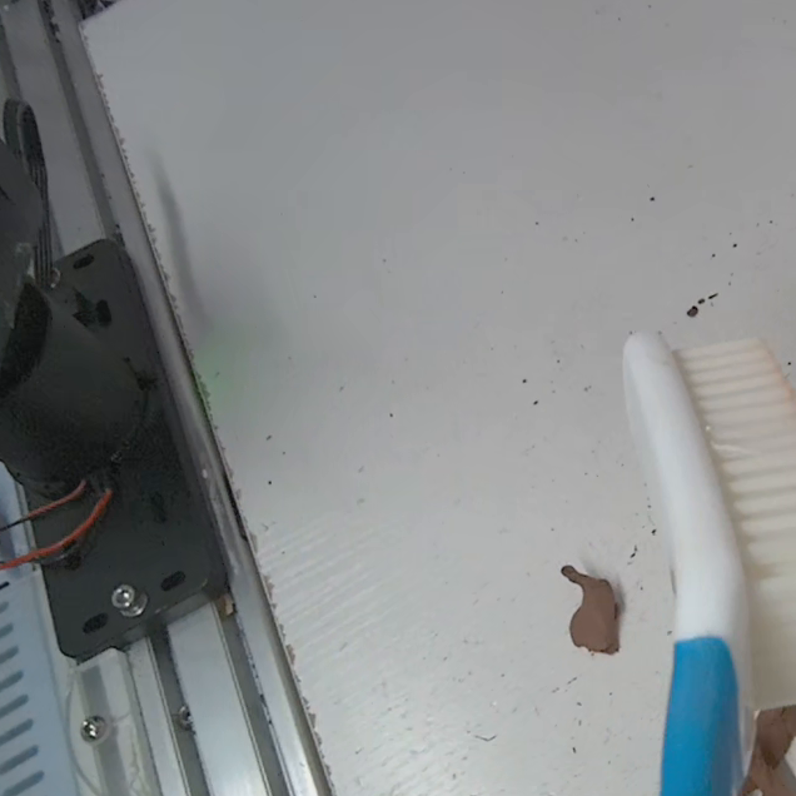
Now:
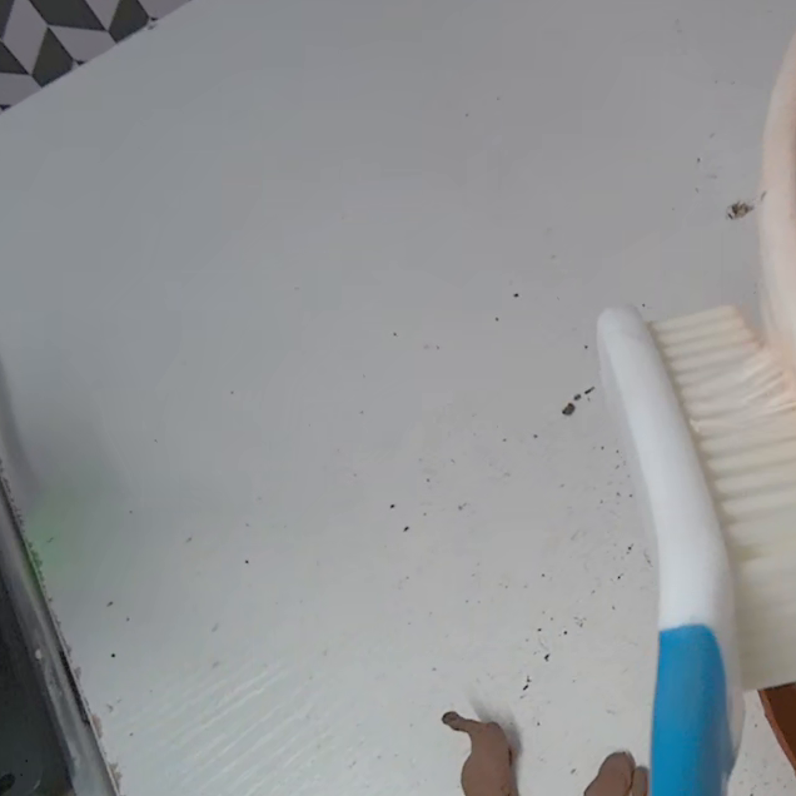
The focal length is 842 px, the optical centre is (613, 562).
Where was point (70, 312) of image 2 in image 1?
[240, 170]
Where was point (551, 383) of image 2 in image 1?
[672, 289]
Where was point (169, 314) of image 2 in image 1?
[330, 183]
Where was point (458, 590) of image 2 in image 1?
[580, 464]
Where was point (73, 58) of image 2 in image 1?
out of view
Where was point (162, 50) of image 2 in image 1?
out of view
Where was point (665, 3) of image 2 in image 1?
out of view
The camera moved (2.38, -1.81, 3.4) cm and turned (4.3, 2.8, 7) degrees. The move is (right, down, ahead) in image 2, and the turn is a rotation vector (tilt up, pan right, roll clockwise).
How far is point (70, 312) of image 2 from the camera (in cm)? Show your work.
Same point in image 1: (240, 170)
Lens distortion: small, but non-square pixels can throw off triangulation
Estimated depth: about 38.4 cm
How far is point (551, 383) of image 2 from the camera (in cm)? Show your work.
Same point in image 1: (672, 289)
Lens distortion: small, but non-square pixels can throw off triangulation
Estimated depth: about 33.7 cm
